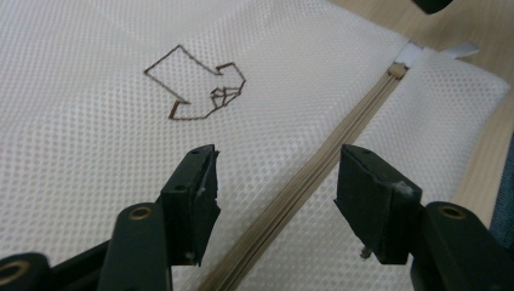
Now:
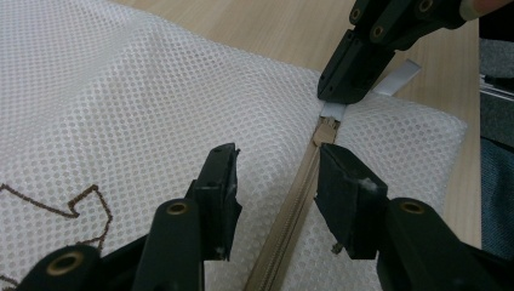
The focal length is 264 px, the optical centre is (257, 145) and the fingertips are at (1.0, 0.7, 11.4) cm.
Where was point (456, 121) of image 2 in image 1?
[502, 82]
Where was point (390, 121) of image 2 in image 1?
[450, 72]
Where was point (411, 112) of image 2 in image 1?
[467, 69]
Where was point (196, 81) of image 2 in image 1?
[301, 23]
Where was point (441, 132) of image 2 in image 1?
[489, 86]
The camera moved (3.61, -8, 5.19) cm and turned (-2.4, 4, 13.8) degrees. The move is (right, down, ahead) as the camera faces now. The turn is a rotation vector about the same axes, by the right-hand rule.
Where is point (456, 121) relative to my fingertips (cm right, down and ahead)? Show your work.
Match in image 1: (502, 82)
Lens distortion: small
With the camera's turn undone = (502, 82) rotated by (2.4, -4, -13.8) degrees = (451, 22)
Disparity in y = 22 - 121 = -99 px
Pixels from centre = 22 - 145 = -123 px
Depth = (focal length * move down - pixels from centre * move ahead) / disparity = (264 * (-8) - (-123) * 5.19) / (-99) = (-2112 - (-638.37)) / (-99) = -1473.63 / (-99) = 14.9 cm
Right of the camera: about 11.4 cm
Down from the camera: about -1.4 cm
From the fingertips = (right, down, depth) - fingertips = (11.4, -1.4, 14.9) - (1.0, 0.7, 11.4) = (10.4, -2.1, 3.5) cm
Between the fingers? no
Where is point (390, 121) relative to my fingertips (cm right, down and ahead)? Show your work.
Match in image 1: (450, 72)
Lens distortion: small
With the camera's turn undone = (450, 72) rotated by (2.4, -4, -13.8) degrees = (403, 23)
Disparity in y = 23 - 121 = -98 px
Pixels from centre = 23 - 145 = -122 px
Depth = (focal length * move down - pixels from centre * move ahead) / disparity = (264 * (-8) - (-122) * 5.19) / (-98) = (-2112 - (-633.18)) / (-98) = -1478.82 / (-98) = 15.1 cm
Right of the camera = (x - centre x) * depth / focal length = (390 - 257) * 15.1 / 264 = 7.6 cm
Down from the camera = (y - centre y) * depth / focal length = (121 - 145) * 15.1 / 264 = -1.4 cm
From the fingertips = (right, down, depth) - fingertips = (7.6, -1.4, 15.1) - (1.0, 0.7, 11.4) = (6.6, -2.1, 3.7) cm
Between the fingers? no
